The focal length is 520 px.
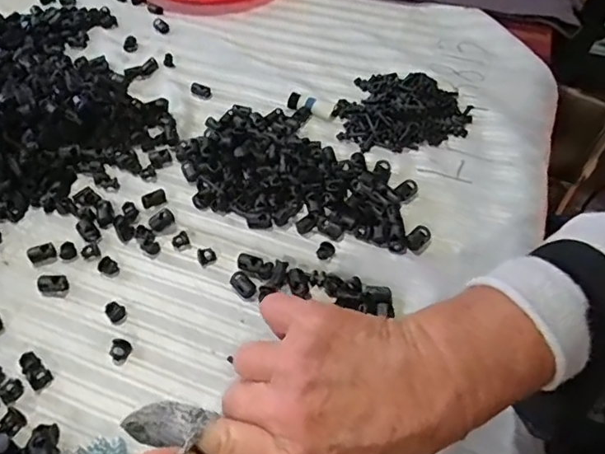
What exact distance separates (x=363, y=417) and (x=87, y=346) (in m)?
0.22

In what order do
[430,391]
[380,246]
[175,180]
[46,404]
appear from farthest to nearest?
[175,180] → [380,246] → [46,404] → [430,391]

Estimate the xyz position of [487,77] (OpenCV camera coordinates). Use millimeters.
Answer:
(187, -152, 518)

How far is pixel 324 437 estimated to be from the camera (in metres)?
0.23

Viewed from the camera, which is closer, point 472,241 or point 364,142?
point 472,241

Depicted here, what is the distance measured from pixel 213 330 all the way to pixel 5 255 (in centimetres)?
18.4

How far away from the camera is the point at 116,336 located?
374 millimetres

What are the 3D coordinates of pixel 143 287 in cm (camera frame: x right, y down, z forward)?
(-12.1, 4.5, 39.8)

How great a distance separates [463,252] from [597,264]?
14.1cm

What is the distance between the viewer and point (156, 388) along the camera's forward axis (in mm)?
354

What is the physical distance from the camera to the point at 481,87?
1.683ft

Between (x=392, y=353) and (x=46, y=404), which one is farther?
(x=46, y=404)

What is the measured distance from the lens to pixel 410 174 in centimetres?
45.7

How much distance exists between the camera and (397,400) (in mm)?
237

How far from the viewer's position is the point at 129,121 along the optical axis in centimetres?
47.9

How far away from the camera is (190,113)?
50.9 centimetres

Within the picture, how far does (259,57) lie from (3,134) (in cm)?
27.4

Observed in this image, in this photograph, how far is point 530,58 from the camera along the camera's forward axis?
0.52 metres

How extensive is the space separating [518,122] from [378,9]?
0.784 feet

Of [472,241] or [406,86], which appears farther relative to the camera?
[406,86]

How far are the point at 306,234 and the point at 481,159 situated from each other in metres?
0.17

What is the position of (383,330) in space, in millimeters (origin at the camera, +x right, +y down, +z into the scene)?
(38, 48, 252)

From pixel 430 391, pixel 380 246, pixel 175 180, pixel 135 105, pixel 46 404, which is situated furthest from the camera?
pixel 135 105
